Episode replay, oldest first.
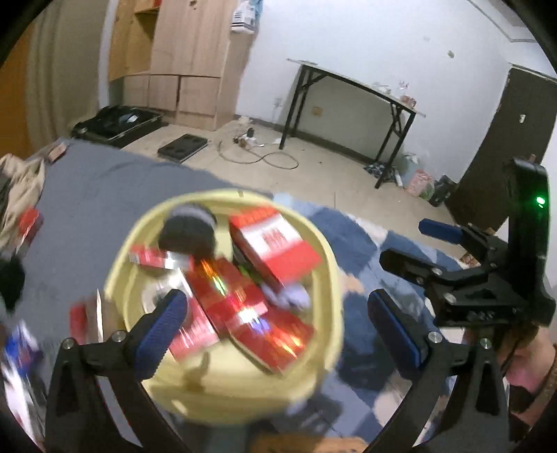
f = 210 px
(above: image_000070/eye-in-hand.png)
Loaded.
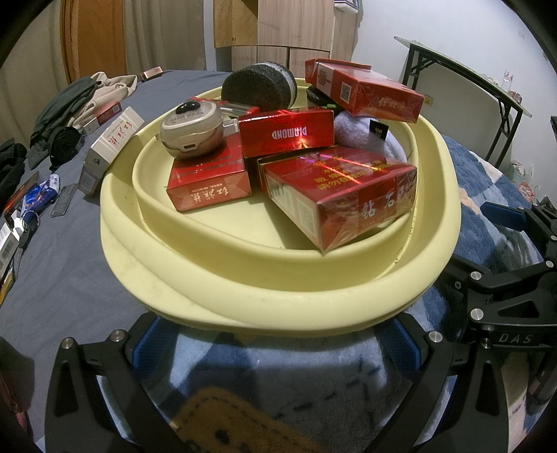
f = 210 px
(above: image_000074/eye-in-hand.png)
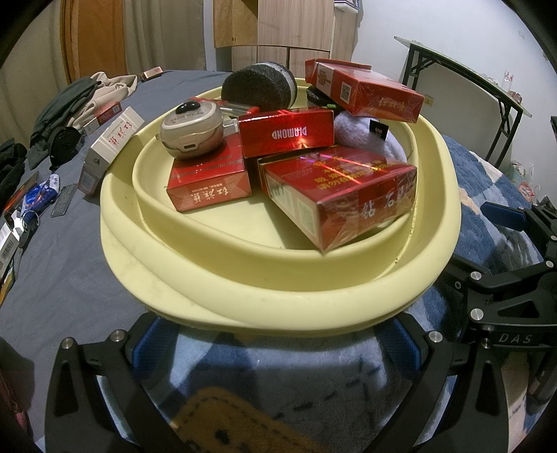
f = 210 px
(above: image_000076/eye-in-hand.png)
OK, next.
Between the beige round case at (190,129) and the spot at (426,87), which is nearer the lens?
the beige round case at (190,129)
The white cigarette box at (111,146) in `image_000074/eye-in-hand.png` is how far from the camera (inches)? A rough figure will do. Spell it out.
four inches
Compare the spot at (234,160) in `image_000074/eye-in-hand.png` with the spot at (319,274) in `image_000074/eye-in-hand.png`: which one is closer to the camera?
the spot at (319,274) in `image_000074/eye-in-hand.png`
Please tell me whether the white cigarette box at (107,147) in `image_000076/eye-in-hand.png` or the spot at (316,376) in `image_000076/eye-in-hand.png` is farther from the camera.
the white cigarette box at (107,147) in `image_000076/eye-in-hand.png`
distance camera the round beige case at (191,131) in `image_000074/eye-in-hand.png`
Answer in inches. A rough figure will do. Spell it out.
four inches
